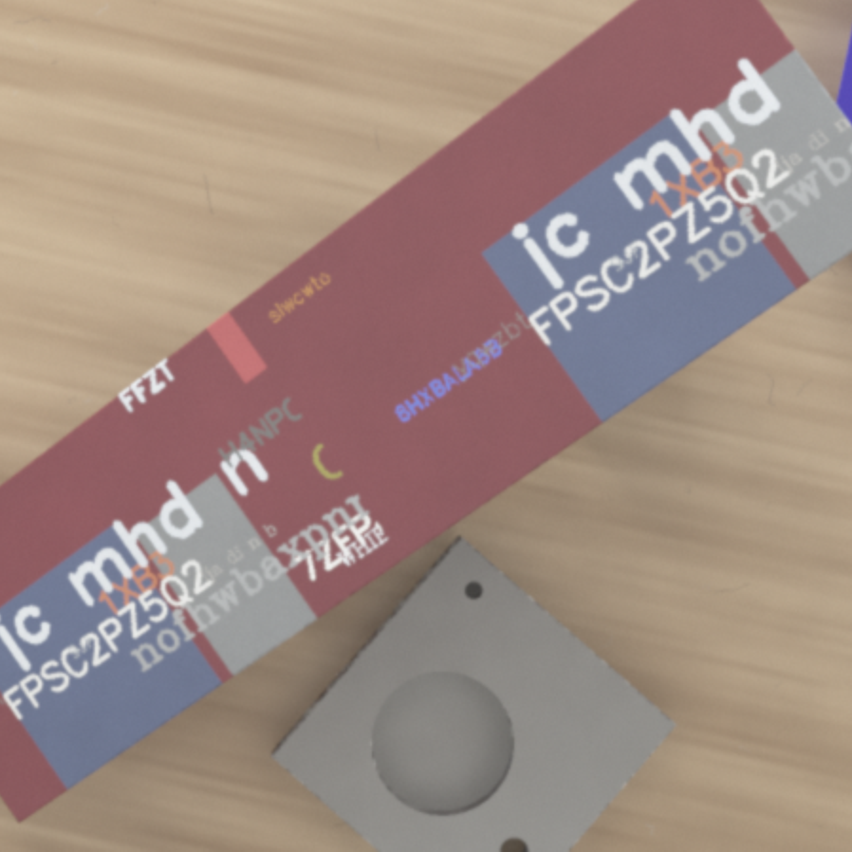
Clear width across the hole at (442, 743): 3.5 cm
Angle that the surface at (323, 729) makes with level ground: 0 deg
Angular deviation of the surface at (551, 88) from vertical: 75 deg
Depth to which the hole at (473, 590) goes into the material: 0.5 cm
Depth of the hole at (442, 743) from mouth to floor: 0.5 cm
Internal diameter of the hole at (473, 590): 0.4 cm
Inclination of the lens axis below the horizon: 87 deg
